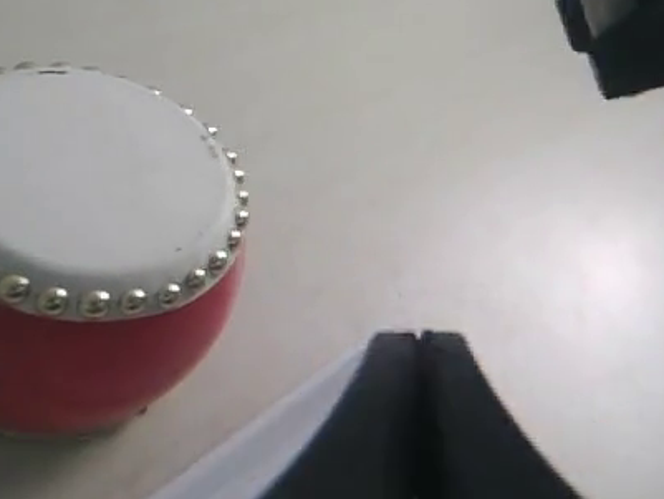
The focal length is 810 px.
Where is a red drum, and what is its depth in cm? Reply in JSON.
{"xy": [68, 226], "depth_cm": 29.2}
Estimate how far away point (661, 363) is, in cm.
55.6
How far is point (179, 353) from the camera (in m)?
0.32
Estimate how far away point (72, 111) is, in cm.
33.3
